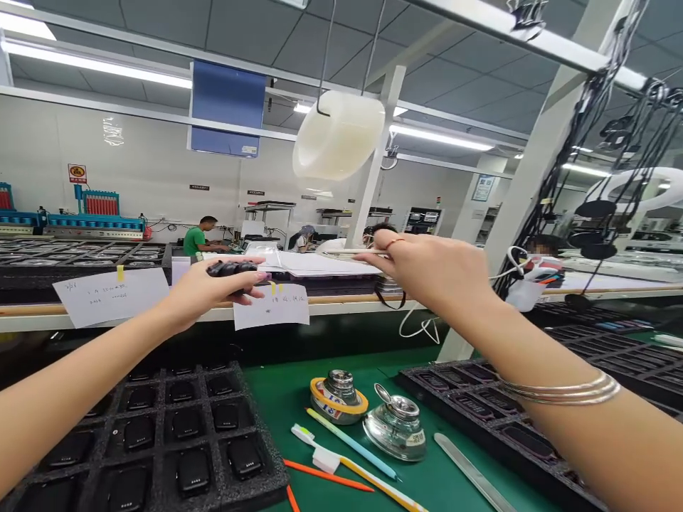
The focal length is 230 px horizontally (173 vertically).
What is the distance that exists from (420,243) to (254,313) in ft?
0.899

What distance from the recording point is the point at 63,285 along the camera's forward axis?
7.17 inches

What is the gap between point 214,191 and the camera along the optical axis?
2.855m

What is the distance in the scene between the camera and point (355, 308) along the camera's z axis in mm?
525

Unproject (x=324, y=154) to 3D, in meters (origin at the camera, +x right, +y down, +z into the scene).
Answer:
(-0.019, -0.153, 0.275)

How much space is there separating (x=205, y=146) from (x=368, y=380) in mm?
934

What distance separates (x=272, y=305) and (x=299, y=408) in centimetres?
28.0

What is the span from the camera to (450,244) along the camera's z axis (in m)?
0.277

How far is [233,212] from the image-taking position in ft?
10.011

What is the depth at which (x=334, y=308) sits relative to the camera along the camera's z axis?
1.654 feet

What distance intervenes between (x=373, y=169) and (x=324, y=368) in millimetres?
860

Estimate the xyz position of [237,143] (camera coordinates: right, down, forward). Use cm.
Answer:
(-30.5, -47.2, 66.0)

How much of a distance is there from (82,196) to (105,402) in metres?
3.276

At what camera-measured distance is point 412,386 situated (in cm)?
57.7

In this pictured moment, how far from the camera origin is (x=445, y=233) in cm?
537.7

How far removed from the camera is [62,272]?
0.608ft

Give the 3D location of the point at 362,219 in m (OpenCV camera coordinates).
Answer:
(0.069, -0.185, 0.970)
